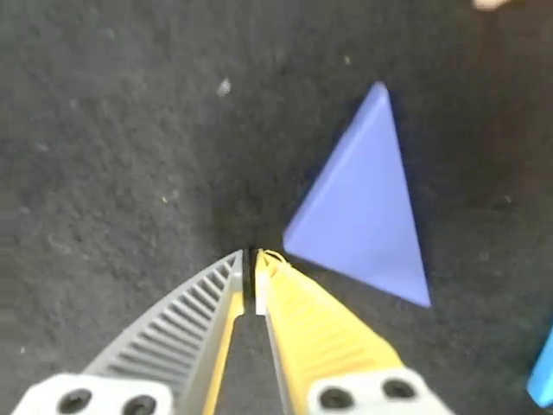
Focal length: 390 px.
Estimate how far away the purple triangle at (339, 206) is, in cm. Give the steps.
Physical size ≈ 3.1 cm
Endpoints: (294, 216), (407, 193)
Size in pixels = √((407 − 294)² + (216 − 193)²) = 115 px
Depth = focal length × physical size / size in pixels = 390 × 3.1 / 115 = 10.5 cm
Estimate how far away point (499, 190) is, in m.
0.108
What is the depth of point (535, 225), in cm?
11.4
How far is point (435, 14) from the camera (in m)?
0.086
